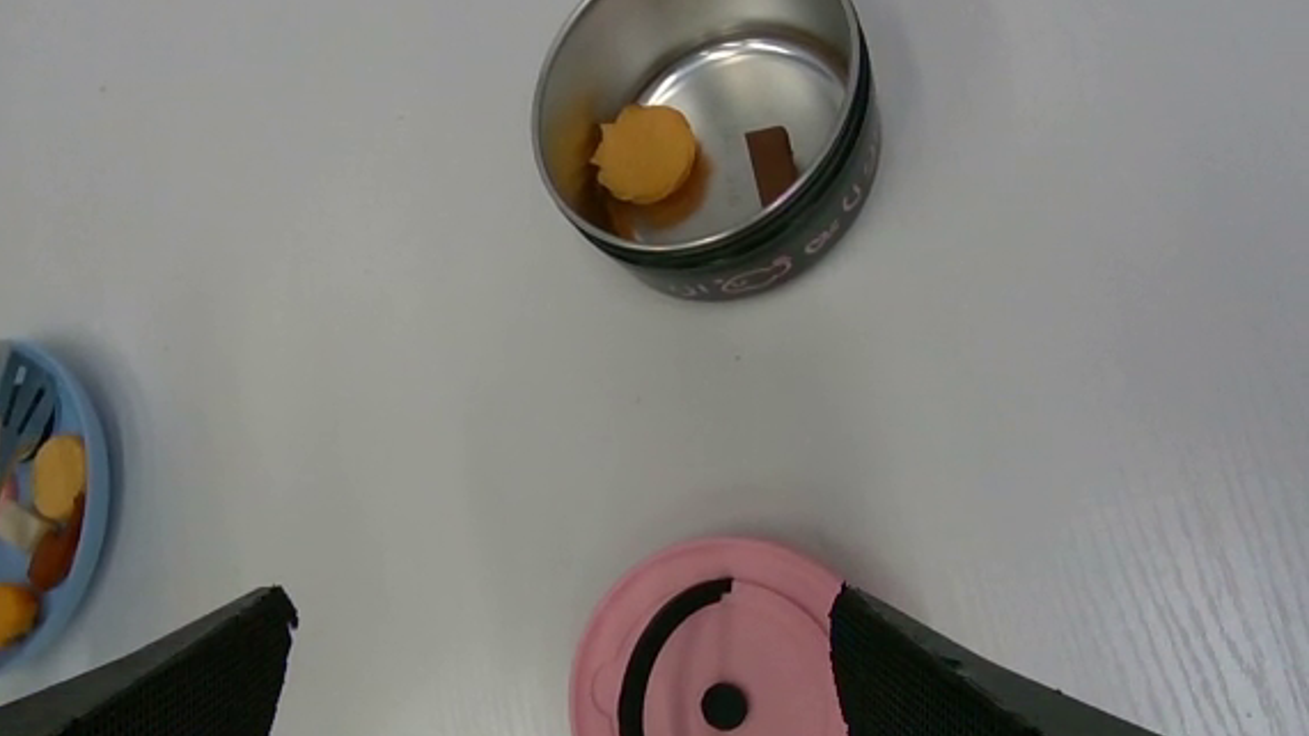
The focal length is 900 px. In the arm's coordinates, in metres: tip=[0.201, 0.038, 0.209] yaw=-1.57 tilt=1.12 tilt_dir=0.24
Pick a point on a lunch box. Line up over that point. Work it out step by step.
Lunch box: at (748, 12)
Going straight down, the gripper lands at: (794, 623)
Offset right in the image ≈ -0.003 m
Offset up in the image ≈ 0.231 m
Image right, in the arm's axes = (cos(yaw), sin(yaw)) = (cos(-1.57), sin(-1.57)) = (0.001, -1.000)
Image up, in the arm's axes = (-sin(yaw), cos(yaw)) = (1.000, 0.001)
Move = offset right × image right + offset up × image up = -0.003 × (0.001, -1.000) + 0.231 × (1.000, 0.001) = (0.231, 0.003) m
New position = tip + move = (0.201, 0.038) + (0.231, 0.003) = (0.432, 0.041) m
Length of the move = √(0.231² + 0.003²) = 0.231 m
Lined up to begin with (within 0.02 m)? 0.231 ≥ 0.02, so no
